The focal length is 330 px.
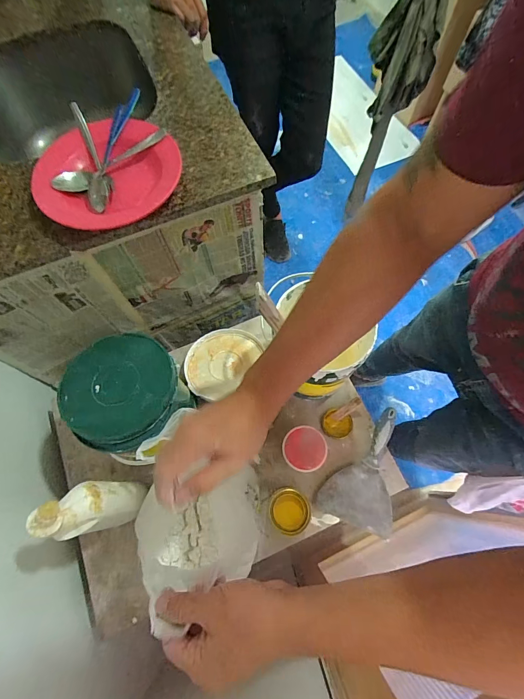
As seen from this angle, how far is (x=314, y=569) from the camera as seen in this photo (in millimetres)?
1018

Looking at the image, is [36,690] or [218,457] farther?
[36,690]

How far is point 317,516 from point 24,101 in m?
1.112

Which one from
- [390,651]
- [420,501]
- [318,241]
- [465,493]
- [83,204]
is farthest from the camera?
[318,241]

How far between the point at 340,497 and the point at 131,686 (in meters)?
0.558

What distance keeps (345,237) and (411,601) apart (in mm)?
340

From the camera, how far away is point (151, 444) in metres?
0.464

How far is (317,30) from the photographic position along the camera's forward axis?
87.6 centimetres

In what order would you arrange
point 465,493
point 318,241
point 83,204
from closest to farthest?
point 83,204 < point 465,493 < point 318,241

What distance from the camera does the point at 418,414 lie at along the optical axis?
1321mm

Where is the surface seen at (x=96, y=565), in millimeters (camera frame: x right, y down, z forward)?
(-304, 396, 612)

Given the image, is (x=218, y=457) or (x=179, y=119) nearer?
(x=218, y=457)

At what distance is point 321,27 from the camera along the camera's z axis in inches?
34.42

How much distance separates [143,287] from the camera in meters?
0.673

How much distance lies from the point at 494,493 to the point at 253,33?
3.849 ft

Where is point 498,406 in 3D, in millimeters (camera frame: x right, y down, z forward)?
(372, 89, 524)

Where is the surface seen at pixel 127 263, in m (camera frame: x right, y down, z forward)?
(-0.244, -0.156, 0.603)

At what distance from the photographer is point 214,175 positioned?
0.542 meters

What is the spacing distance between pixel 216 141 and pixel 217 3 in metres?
0.511

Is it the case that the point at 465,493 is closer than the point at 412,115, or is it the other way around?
the point at 465,493

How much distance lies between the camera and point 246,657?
296 millimetres

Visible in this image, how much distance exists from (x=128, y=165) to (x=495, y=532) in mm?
1030

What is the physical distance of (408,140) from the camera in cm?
207.1
